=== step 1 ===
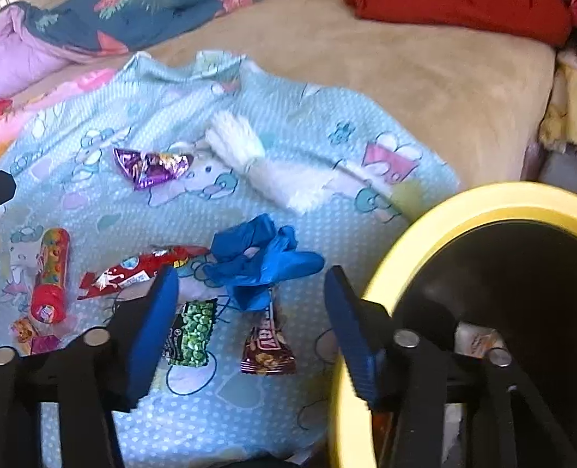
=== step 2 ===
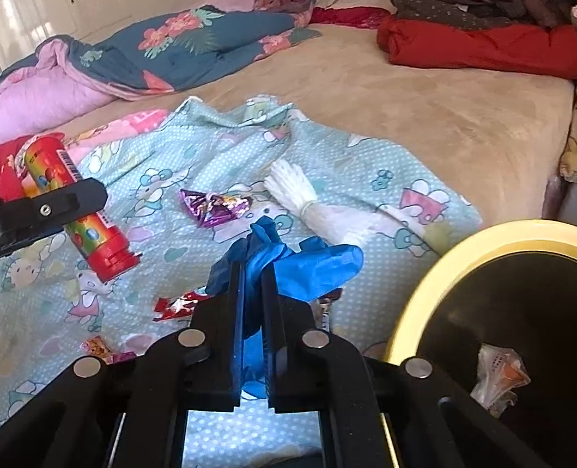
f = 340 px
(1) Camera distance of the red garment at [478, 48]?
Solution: About 21.7 in.
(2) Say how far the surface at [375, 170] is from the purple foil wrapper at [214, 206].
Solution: About 7.4 in.
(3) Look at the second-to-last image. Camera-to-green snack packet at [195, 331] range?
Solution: About 7.8 in.
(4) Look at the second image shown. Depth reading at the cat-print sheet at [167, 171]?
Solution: About 19.2 in.
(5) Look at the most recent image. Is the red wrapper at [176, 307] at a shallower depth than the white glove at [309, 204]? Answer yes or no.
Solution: Yes.
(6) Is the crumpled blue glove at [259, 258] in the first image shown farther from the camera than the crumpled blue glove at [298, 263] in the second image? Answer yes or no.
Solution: Yes.
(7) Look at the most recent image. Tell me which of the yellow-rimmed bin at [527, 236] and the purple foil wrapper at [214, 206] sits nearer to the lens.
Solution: The yellow-rimmed bin.
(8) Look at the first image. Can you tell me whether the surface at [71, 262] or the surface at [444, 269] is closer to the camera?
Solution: The surface at [444, 269].
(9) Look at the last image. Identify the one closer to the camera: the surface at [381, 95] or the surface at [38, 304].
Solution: The surface at [38, 304].
